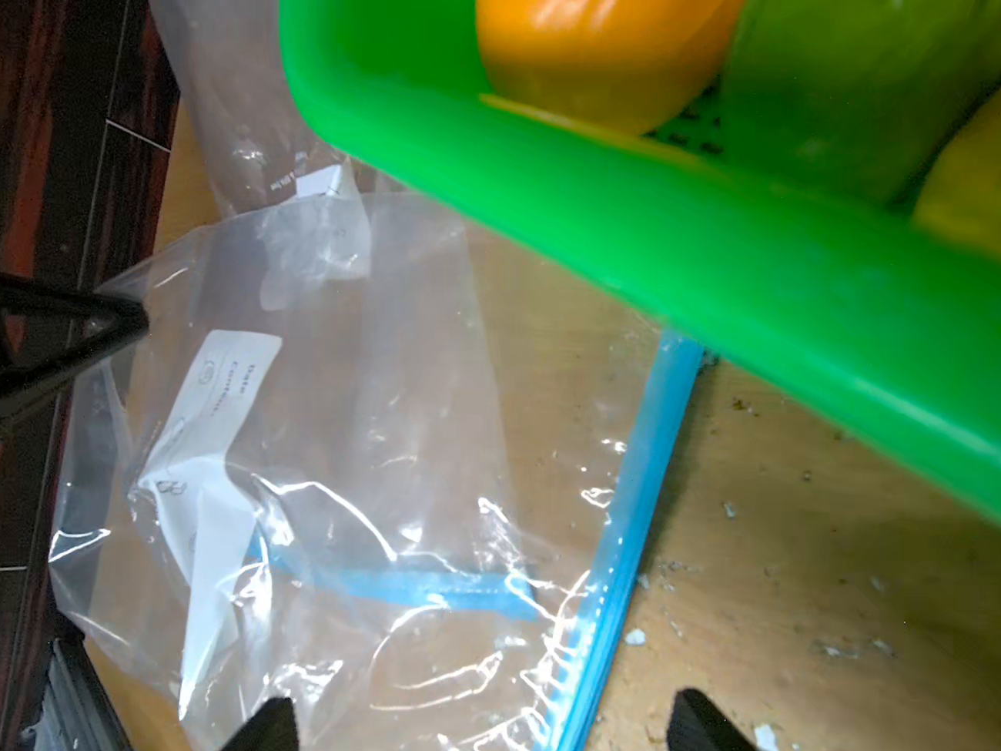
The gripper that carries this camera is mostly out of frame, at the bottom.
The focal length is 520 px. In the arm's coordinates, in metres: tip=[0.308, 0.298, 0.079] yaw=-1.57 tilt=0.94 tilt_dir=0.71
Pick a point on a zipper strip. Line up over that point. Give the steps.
Zipper strip: pixel (600, 610)
Where the gripper would land: (641, 658)
Gap right in the picture ≈ -0.011 m
Gap up in the picture ≈ 0.011 m
Picture right, in the arm's axes = (cos(yaw), sin(yaw)) = (cos(-1.57), sin(-1.57)) = (0.001, -1.000)
Picture up, in the arm's axes = (-sin(yaw), cos(yaw)) = (1.000, 0.001)
Move = gap right × picture right + gap up × picture up = -0.011 × (0.001, -1.000) + 0.011 × (1.000, 0.001) = (0.011, 0.011) m
Goal = tip + move = (0.308, 0.298) + (0.011, 0.011) = (0.319, 0.309) m
Distance to move = √(0.011² + 0.011²) = 0.016 m
Lined up to begin with (within 0.02 m)? 0.016 < 0.02, so yes
